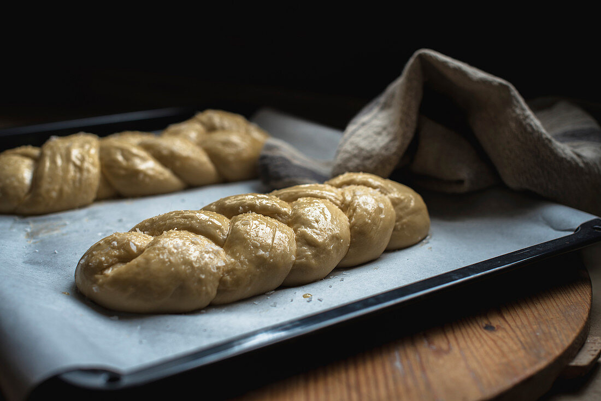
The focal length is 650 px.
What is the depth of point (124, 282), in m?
0.439
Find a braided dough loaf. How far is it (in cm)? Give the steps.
Location: (251, 245)
Endpoints: (77, 283), (424, 206)
Size in the image = √((424 − 77)² + (283 − 206)²) = 355 px
Physical size ≈ 26.0 cm
Depth = focal length × physical size / size in the image = 650 × 26.0 / 355 = 47.6 cm
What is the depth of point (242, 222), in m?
0.477
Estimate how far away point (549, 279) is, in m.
0.495
